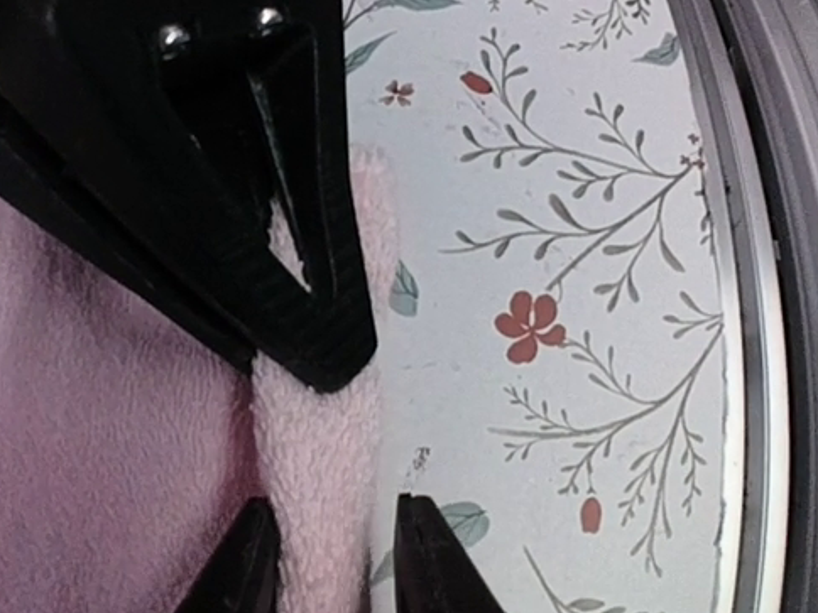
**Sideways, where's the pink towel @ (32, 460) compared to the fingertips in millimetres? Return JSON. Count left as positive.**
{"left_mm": 70}

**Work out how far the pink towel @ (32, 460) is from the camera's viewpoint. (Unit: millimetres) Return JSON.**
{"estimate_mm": 111}

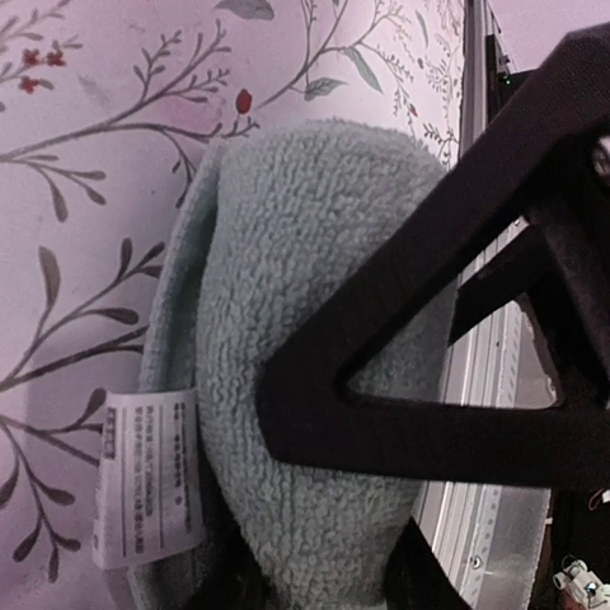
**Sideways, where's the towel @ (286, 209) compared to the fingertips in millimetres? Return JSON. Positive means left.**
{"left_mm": 7}

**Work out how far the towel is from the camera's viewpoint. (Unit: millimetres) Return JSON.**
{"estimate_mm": 70}

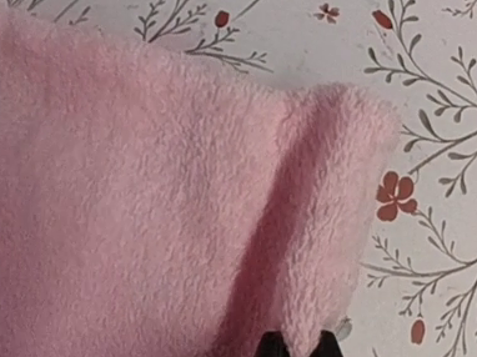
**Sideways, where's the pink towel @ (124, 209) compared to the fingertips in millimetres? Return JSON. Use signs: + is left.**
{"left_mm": 48}

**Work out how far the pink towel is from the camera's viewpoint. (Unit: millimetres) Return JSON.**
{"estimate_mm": 111}

